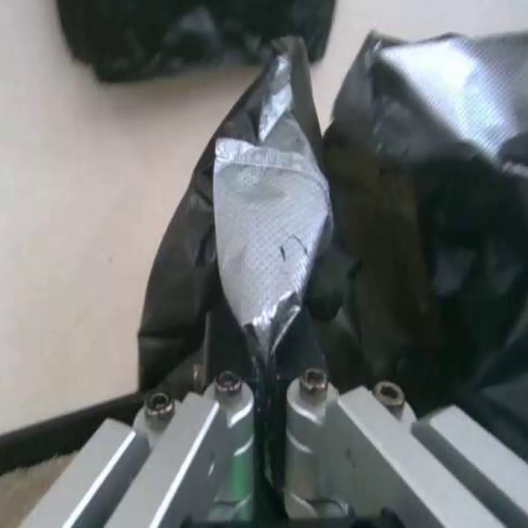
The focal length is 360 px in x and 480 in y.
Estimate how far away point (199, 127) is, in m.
0.417
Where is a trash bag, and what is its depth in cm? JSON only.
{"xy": [130, 39], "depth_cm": 32.8}
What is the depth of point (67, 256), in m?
0.422
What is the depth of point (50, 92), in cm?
34.2
